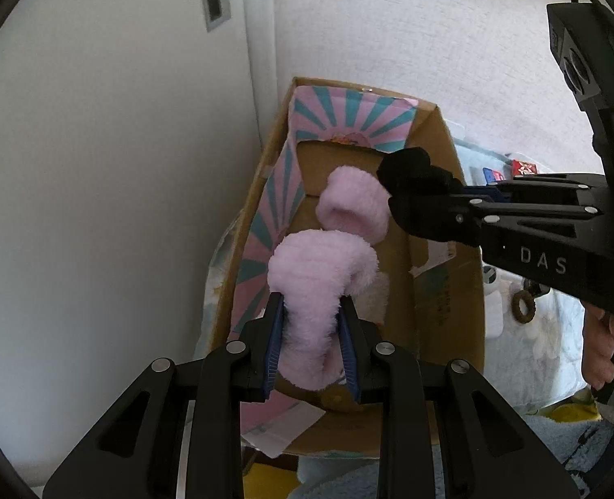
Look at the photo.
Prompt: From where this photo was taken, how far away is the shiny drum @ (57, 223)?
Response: Not found

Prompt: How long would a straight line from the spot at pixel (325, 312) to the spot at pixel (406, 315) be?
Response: Approximately 16 centimeters

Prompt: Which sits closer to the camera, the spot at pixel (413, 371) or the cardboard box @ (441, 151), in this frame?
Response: The spot at pixel (413, 371)

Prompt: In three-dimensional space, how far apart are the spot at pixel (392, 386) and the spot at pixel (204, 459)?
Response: Approximately 5 centimeters

